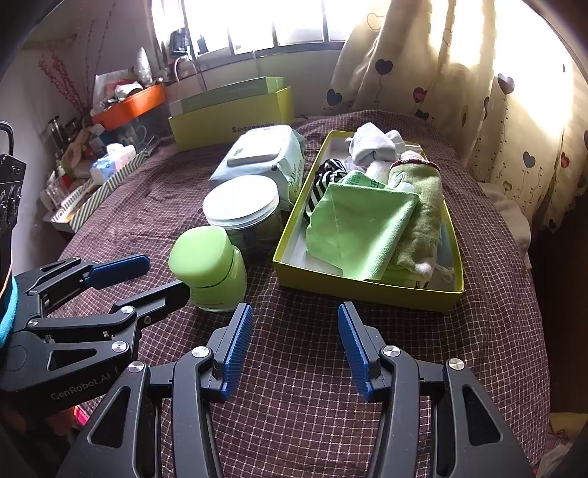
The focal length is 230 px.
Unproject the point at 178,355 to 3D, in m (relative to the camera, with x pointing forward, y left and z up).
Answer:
(0.160, 0.099, -0.090)

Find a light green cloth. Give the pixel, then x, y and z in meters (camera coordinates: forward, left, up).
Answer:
[360, 228], at (0.183, -0.056, 0.018)

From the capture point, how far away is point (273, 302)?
0.185 m

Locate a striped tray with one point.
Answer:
(99,191)

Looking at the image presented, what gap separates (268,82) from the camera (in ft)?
1.132

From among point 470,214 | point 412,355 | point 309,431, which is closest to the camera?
point 309,431

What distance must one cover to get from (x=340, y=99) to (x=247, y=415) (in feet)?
2.117

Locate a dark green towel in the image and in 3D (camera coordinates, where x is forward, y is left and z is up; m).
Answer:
(423, 217), at (0.153, -0.100, 0.025)

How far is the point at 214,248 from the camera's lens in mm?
157

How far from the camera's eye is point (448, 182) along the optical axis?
0.278m

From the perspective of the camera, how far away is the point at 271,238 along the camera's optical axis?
0.206m

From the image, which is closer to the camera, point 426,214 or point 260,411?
point 260,411

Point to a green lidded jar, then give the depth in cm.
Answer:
(210, 268), 14.7 cm

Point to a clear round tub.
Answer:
[244, 210]

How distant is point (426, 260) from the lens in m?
0.146

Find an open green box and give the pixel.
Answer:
[228,114]

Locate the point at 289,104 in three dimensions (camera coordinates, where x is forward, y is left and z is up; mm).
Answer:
(448, 9, 337)

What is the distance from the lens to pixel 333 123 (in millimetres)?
373

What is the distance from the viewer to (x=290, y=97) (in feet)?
1.478

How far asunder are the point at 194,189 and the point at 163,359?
26.3 centimetres

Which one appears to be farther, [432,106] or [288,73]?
[288,73]

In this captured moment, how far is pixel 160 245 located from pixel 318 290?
0.684 ft

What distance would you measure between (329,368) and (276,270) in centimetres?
8.4
